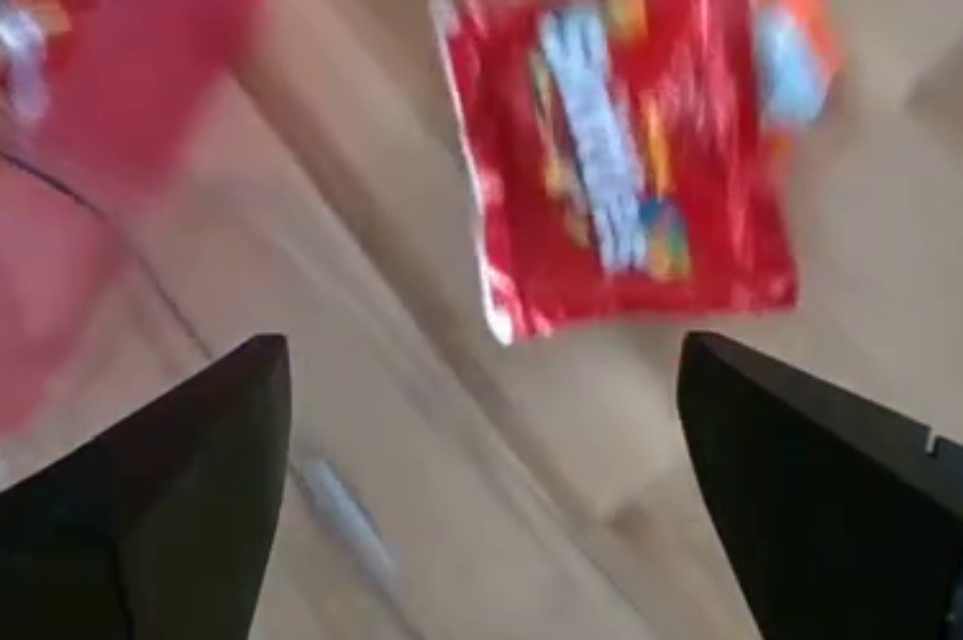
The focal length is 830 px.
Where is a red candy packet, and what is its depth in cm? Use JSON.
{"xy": [598, 57], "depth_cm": 18.7}
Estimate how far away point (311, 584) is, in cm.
27.2
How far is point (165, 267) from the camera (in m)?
0.31
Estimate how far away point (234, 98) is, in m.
0.29
